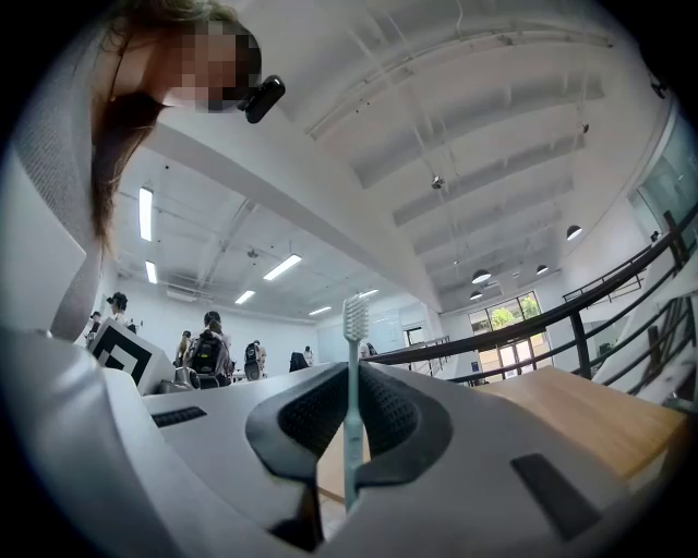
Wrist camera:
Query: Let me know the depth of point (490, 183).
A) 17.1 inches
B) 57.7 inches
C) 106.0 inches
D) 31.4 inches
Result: C) 106.0 inches
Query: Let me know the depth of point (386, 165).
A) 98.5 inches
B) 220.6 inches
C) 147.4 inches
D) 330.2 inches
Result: A) 98.5 inches
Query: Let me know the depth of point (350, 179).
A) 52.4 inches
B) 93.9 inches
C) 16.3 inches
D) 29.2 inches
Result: B) 93.9 inches
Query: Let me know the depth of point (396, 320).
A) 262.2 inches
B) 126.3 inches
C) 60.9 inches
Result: A) 262.2 inches
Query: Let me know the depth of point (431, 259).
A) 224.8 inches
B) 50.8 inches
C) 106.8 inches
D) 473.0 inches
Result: A) 224.8 inches
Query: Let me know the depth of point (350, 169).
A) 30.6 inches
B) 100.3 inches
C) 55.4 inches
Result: B) 100.3 inches
